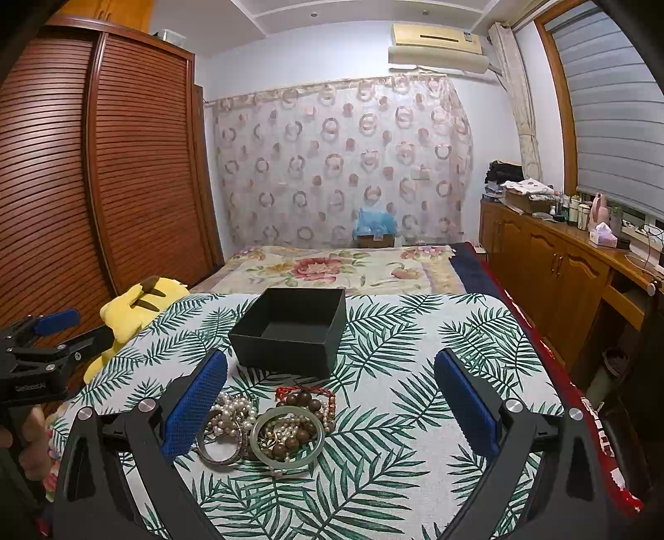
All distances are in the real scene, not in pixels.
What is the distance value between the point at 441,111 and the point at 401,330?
214.9 cm

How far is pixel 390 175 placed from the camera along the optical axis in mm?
2007

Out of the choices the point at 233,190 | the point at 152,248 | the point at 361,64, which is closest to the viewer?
the point at 152,248

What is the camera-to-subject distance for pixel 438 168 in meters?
1.879

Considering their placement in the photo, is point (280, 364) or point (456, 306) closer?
point (280, 364)

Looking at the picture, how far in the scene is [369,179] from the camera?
2.049 m

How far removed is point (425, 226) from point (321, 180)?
0.986m

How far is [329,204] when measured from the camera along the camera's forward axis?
2172 millimetres

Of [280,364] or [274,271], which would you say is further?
[274,271]

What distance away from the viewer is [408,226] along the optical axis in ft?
6.989

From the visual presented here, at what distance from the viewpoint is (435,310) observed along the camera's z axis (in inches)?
15.54

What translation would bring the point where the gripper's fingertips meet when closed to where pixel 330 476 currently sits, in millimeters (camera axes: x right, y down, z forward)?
(-2, 137, 49)

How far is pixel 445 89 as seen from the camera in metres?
1.566

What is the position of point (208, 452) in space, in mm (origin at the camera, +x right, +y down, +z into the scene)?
(-127, 178, 198)

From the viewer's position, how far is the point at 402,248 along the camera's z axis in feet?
4.756

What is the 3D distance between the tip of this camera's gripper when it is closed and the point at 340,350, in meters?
0.220

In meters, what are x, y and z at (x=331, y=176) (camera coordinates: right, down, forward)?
(0.007, -0.886, 2.071)

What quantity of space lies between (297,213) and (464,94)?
6.229 ft

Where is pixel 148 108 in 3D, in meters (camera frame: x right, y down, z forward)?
(-0.860, -0.808, 0.761)

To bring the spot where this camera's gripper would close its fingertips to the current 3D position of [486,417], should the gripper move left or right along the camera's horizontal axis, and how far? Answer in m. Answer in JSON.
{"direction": "right", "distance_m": 0.048}

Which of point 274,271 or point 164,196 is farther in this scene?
point 274,271

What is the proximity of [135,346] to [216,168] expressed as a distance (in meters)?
2.242

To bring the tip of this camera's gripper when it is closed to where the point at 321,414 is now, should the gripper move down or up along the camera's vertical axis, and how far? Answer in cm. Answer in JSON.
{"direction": "down", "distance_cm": 9.8}

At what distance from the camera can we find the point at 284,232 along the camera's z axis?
2.320m

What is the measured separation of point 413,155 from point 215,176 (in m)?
1.815

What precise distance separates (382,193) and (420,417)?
208.8 centimetres

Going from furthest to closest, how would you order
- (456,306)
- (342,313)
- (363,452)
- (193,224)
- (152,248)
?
1. (193,224)
2. (152,248)
3. (456,306)
4. (342,313)
5. (363,452)
